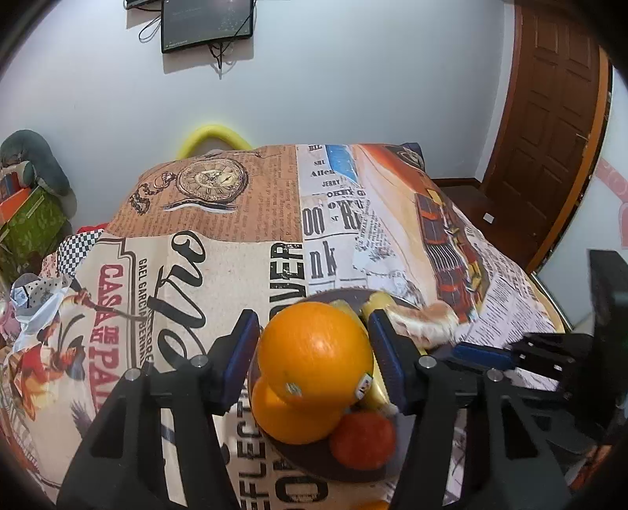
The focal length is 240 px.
Please verify whether the lens is less than 3000 millimetres from the spot at (389, 126). Yes
Please report the distance between the lens and the spot at (114, 298). Measure in millimeters. Just the number. 221
quick q: the tablecloth seen at (219, 235) farther from cam than the spot at (252, 129)? No
Give the depth of the spot at (188, 203) relative to the camera. Measure in millimeters. Just the number. 327
What is the range offset of the spot at (154, 226) behind the spot at (238, 332) in millimeters? Just the number. 202
Where along the depth axis is the spot at (216, 147), counting from the camera in millimeters? Just the number. 1011
